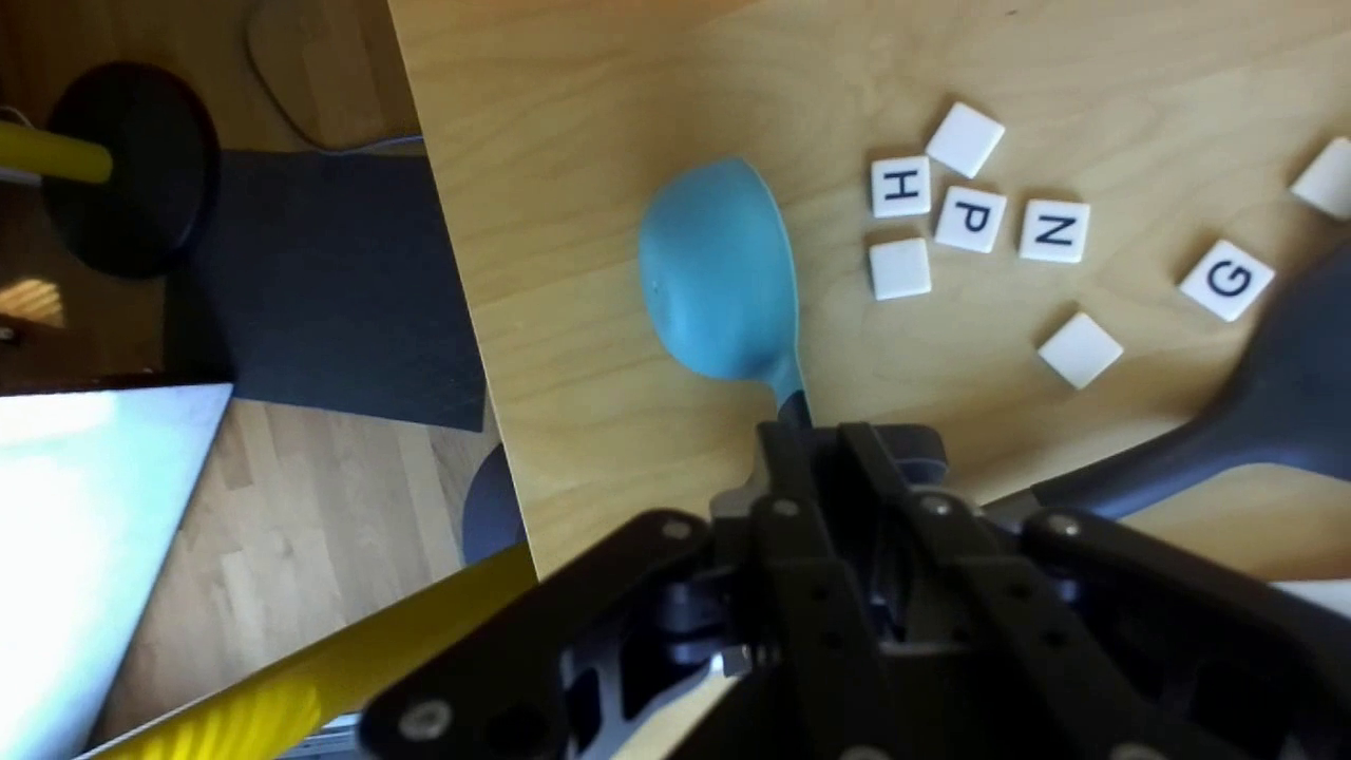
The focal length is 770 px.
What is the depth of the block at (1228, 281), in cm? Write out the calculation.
Physical size ≈ 2.0 cm
Endpoints: (1202, 259), (1252, 302)
Size in the image = √((1252 - 1202)² + (302 - 259)²) = 66 px
Distance from the camera = focal length × physical size / size in the image = 770 × 2.0 / 66 = 23.3 cm
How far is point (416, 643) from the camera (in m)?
0.696
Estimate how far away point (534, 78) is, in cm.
30.3
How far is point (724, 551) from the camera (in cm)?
12.5
